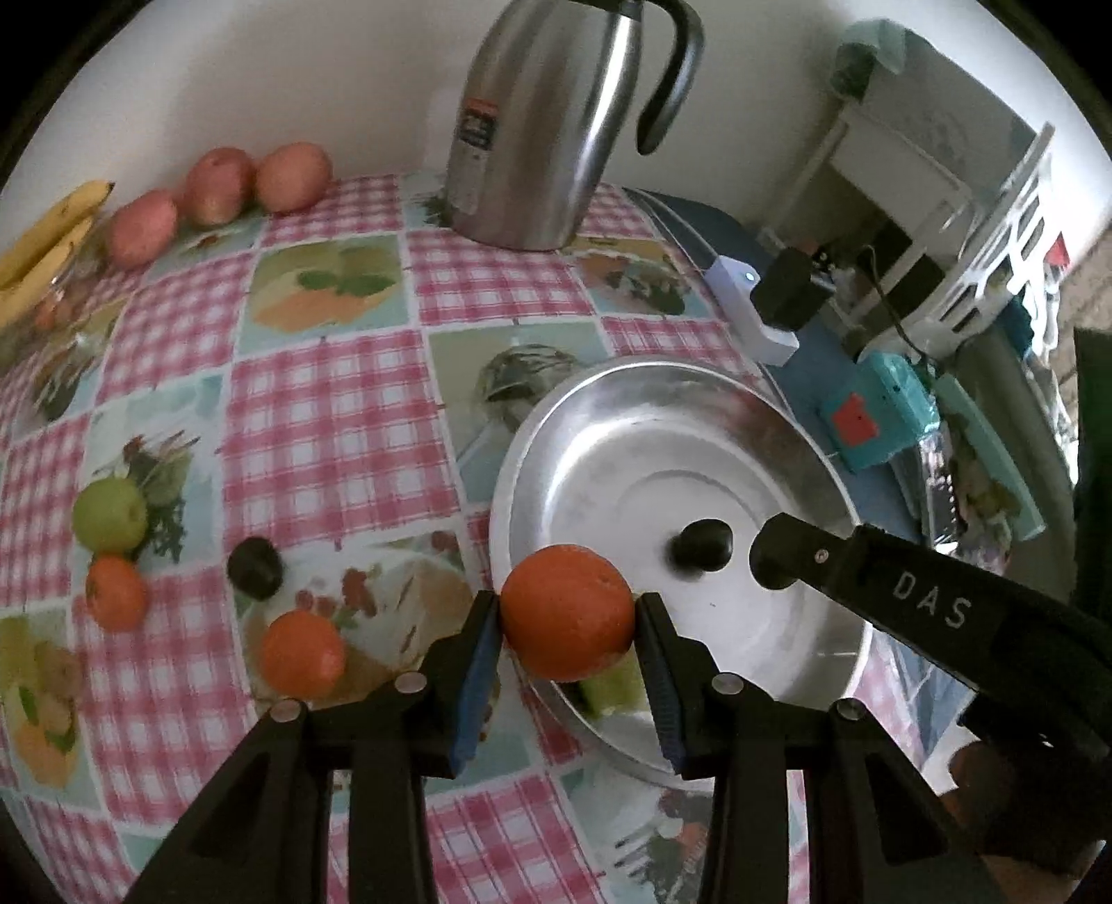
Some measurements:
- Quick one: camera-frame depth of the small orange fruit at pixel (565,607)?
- 10.6 centimetres
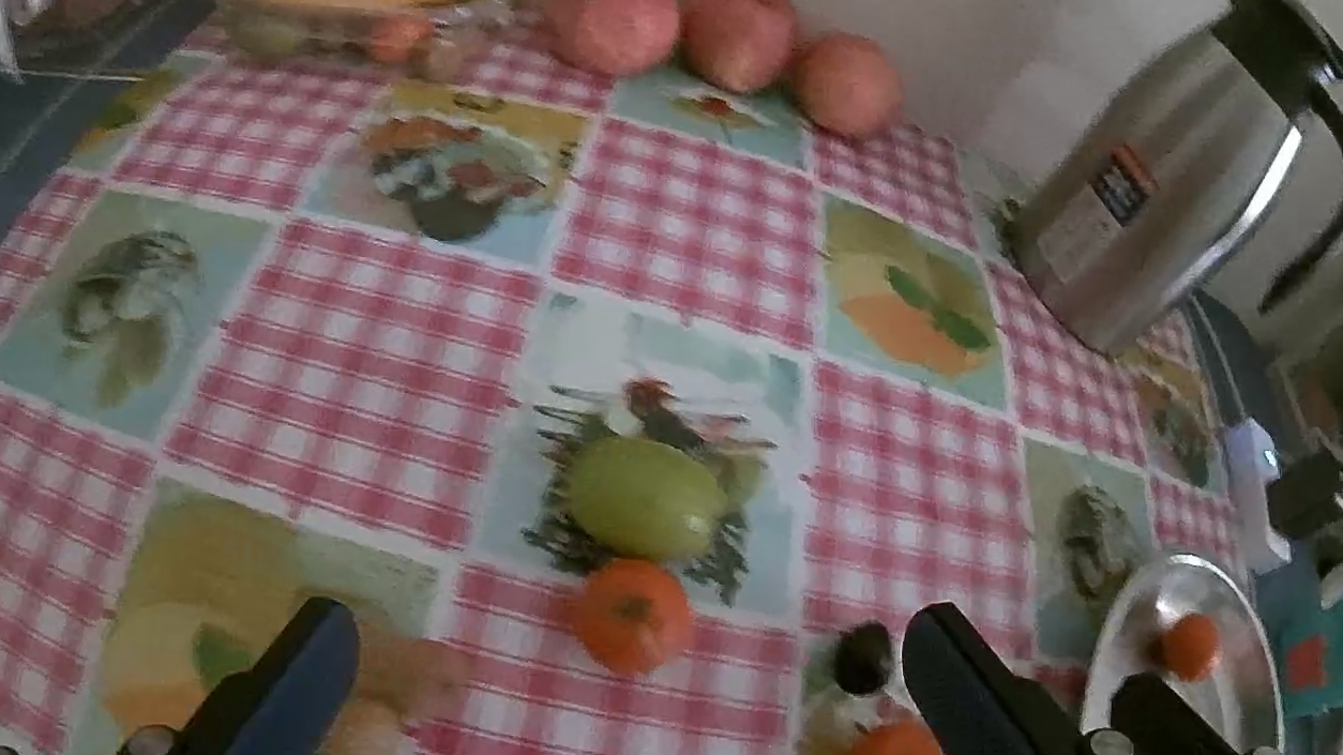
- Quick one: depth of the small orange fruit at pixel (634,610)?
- 18.8 centimetres
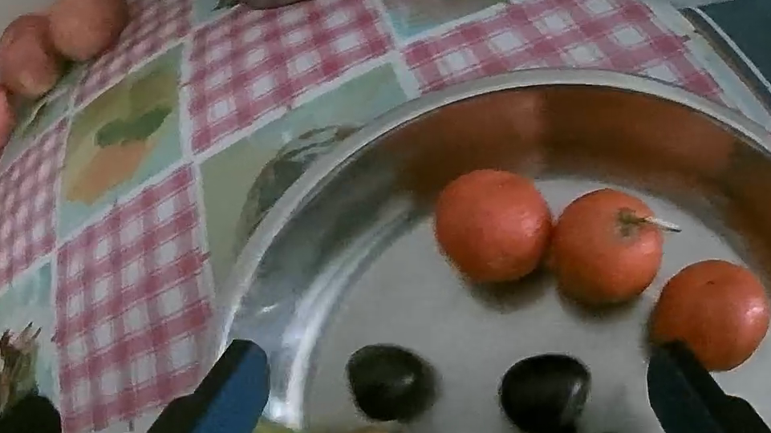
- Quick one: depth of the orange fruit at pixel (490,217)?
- 15.0 centimetres
